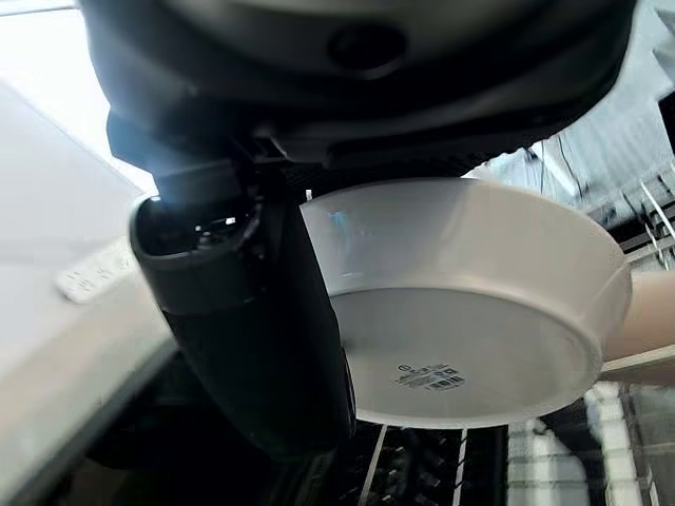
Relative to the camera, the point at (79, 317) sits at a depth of 23.7 in.
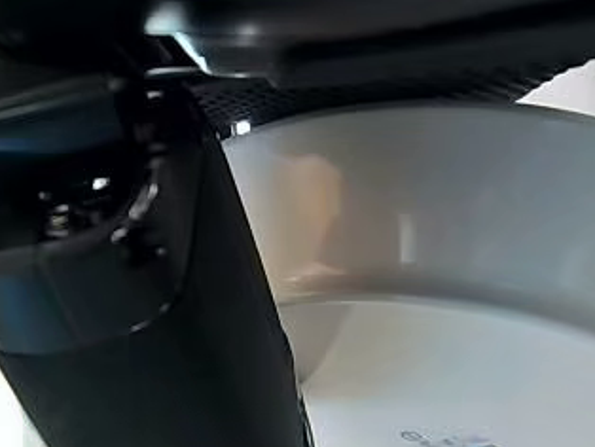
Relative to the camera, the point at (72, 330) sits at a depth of 2.3 in.
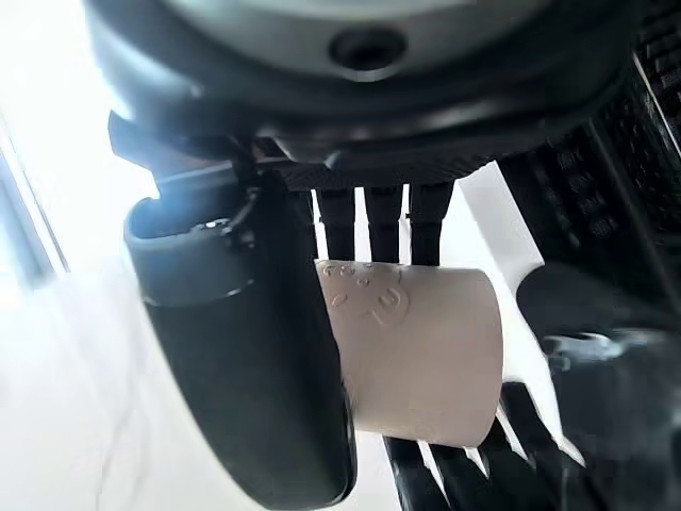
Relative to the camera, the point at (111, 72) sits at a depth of 1.8 in.
